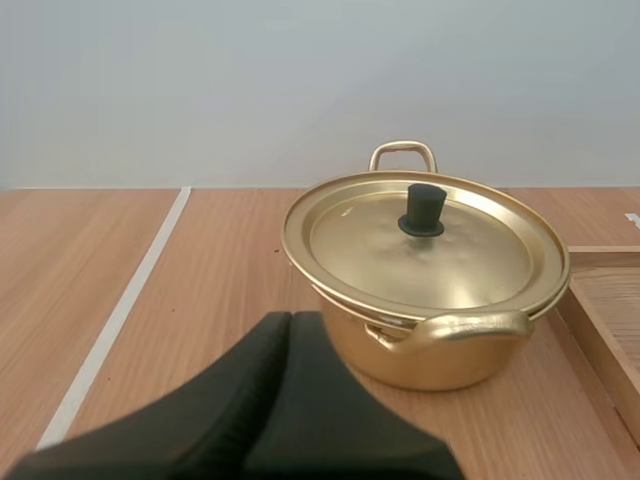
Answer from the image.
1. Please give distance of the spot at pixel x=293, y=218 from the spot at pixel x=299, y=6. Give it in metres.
0.215 m
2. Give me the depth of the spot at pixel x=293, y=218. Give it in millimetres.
295 mm
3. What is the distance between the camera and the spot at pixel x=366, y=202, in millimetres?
325 mm
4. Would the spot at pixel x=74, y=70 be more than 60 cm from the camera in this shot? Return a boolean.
False
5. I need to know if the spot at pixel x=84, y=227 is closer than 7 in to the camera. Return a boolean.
False
